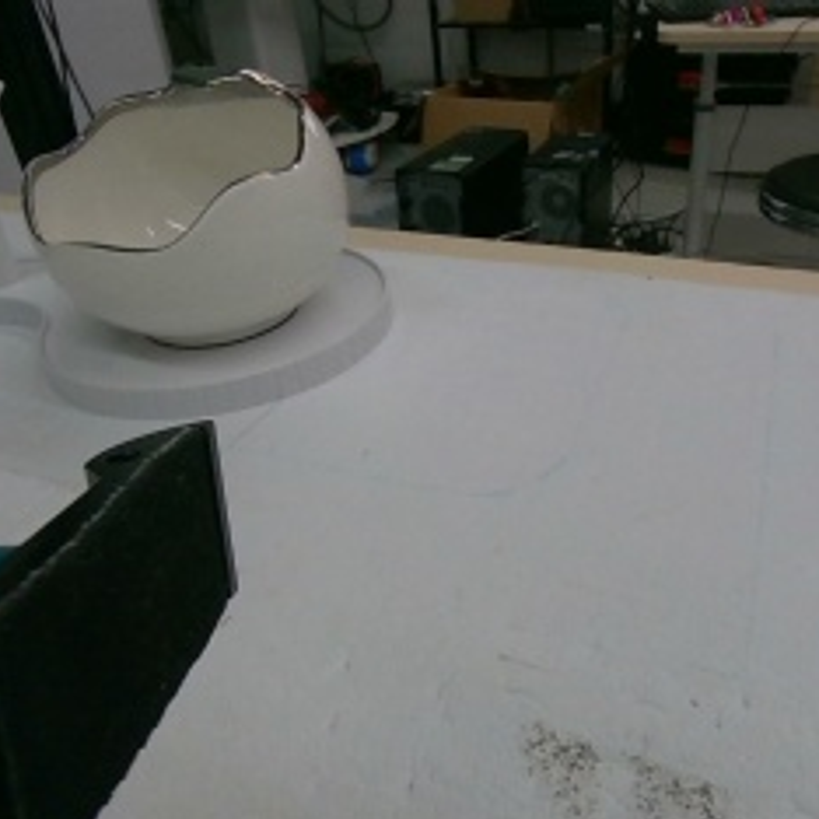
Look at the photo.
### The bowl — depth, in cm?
29.4 centimeters.

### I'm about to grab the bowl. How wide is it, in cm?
12.4 centimeters.

